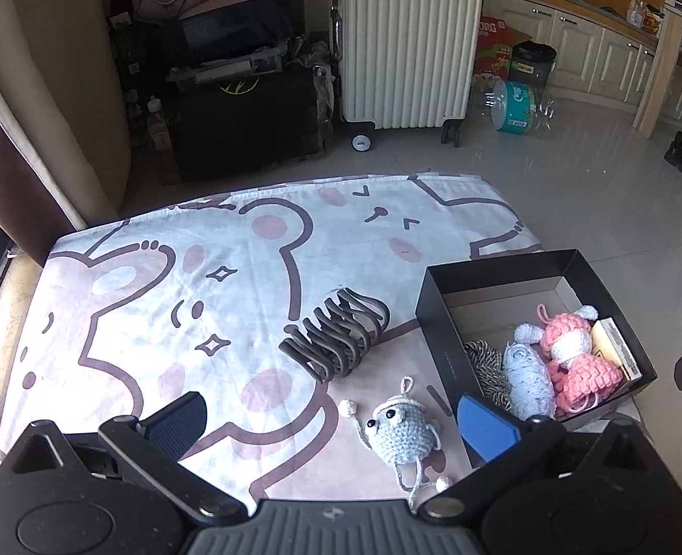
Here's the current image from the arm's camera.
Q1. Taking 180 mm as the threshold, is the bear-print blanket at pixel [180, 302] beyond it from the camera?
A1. yes

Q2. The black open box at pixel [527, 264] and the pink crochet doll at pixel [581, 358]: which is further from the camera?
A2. black open box

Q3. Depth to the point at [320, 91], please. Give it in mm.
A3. 822

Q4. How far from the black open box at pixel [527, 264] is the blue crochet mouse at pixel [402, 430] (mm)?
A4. 236

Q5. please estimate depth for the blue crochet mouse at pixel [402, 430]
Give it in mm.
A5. 268

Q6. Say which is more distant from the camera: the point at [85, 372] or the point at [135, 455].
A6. point at [85, 372]

